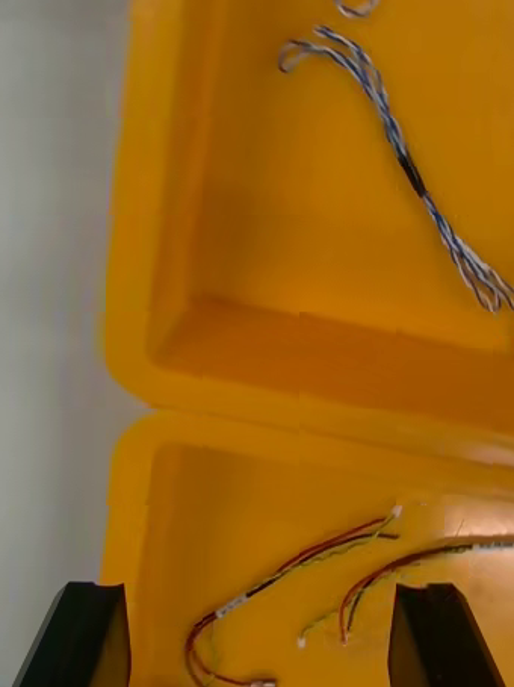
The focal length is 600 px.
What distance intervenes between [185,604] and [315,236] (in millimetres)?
232

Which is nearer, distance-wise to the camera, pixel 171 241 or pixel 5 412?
pixel 171 241

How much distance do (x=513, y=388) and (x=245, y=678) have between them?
256 mm

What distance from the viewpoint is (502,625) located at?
0.344m

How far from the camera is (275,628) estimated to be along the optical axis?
0.358m

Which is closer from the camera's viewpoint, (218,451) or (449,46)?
(449,46)

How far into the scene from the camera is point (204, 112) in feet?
0.776

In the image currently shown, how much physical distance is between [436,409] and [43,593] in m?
0.270

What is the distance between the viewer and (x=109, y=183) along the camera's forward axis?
0.257 metres

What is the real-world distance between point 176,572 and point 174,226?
0.217 metres

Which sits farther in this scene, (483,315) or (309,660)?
(309,660)

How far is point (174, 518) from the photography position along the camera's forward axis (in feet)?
1.082

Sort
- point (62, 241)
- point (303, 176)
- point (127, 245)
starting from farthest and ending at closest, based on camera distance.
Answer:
point (62, 241), point (303, 176), point (127, 245)

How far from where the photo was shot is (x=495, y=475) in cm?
22.7

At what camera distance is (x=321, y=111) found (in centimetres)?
23.4

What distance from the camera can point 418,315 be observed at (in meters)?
0.268

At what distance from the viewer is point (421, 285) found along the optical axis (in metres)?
0.262

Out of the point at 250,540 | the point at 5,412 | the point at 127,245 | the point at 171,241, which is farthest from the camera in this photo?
the point at 250,540

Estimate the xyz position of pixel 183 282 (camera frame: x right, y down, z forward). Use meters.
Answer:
(-0.033, -0.027, 0.266)

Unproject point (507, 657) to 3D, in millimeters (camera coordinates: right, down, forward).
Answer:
(147, 184, 355)

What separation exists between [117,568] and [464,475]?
148mm

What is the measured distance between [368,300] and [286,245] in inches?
1.74

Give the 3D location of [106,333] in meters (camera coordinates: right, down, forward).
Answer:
(-0.053, -0.004, 0.212)
